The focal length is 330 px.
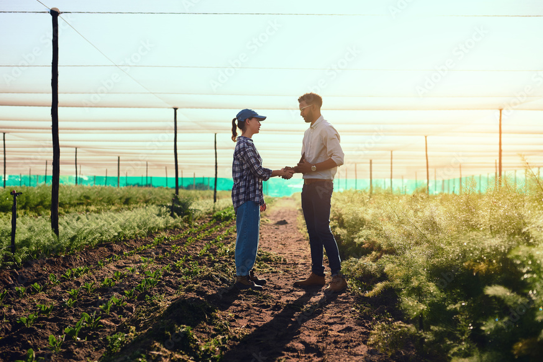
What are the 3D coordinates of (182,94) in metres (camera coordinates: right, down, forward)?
(-2.49, -2.45, 9.44)

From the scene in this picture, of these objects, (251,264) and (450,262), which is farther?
(251,264)

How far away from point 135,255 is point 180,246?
4.04ft

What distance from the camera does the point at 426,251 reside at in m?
3.28

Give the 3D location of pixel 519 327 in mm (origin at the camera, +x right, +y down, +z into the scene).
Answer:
(1344, 794, 1759)

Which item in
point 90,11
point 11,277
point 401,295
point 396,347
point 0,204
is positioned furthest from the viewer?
point 0,204

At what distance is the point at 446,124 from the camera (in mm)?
11932

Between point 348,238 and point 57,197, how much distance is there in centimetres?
534

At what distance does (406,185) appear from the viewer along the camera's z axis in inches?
425

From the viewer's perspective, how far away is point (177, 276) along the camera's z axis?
4.78 m

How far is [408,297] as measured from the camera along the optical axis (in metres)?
2.85

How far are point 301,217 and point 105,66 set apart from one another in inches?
409

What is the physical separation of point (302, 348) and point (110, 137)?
16.7 metres

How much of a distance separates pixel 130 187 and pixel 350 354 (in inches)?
844

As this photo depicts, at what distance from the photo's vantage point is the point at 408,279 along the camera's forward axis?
132 inches

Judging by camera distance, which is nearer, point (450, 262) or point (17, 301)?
point (450, 262)

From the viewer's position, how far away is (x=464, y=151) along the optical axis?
63.4 feet

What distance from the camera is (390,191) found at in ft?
37.4

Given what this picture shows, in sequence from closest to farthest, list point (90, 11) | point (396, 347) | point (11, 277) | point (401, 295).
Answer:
point (396, 347) → point (401, 295) → point (11, 277) → point (90, 11)

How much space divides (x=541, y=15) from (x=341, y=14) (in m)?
3.33

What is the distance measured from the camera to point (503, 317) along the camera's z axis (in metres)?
1.98

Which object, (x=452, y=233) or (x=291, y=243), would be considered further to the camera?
(x=291, y=243)

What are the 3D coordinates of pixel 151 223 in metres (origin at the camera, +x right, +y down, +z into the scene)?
(-3.08, 1.08, 8.62)
